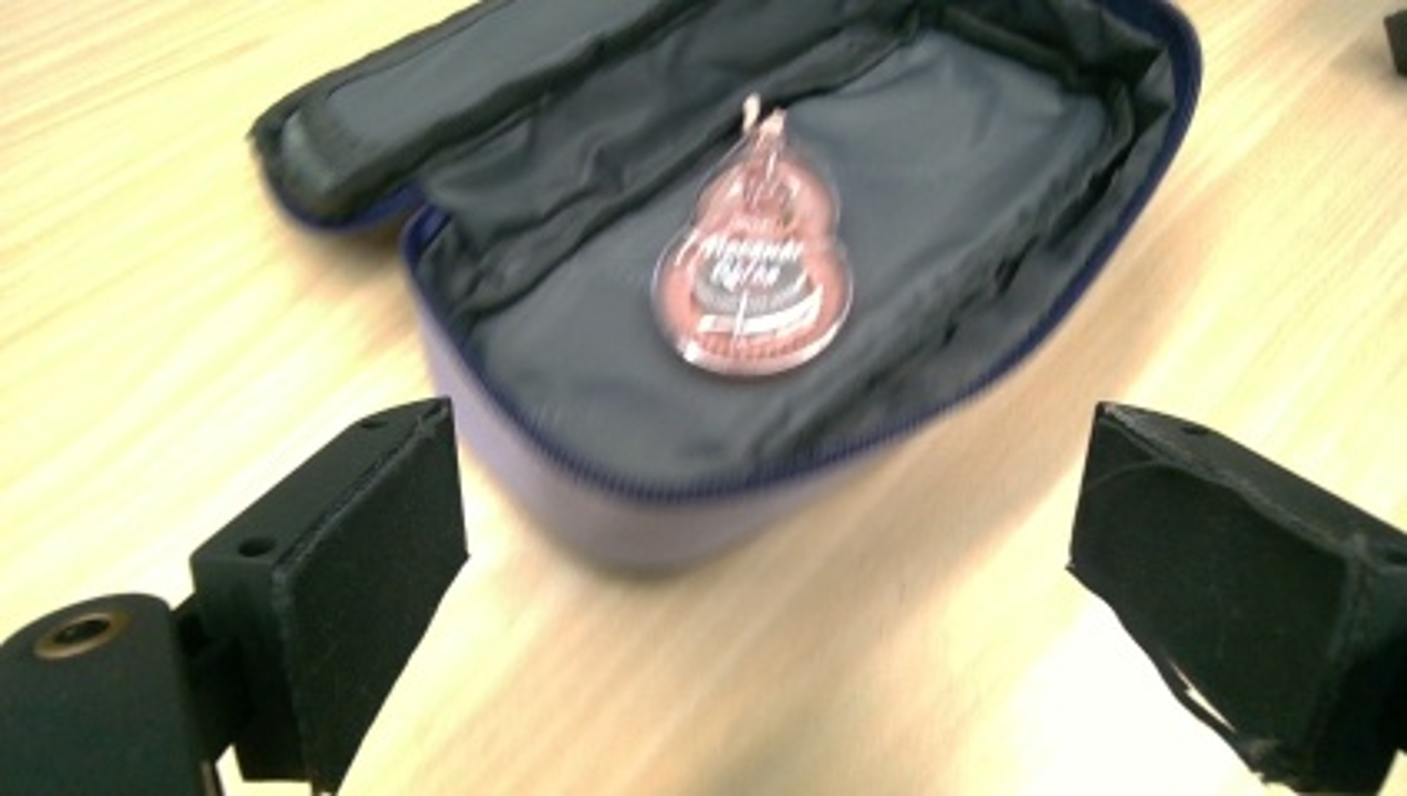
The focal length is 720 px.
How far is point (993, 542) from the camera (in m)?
0.171
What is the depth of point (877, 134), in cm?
23.0
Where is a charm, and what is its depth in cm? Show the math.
Position in the image: (758, 263)
Opposite edges: (696, 215), (847, 299)
Size in the image = √((847 − 696)² + (299 − 215)²) = 173 px
Actual size ≈ 5.1 cm
Depth = focal length × actual size / size in the image = 720 × 5.1 / 173 = 21.2 cm
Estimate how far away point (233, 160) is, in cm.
25.1
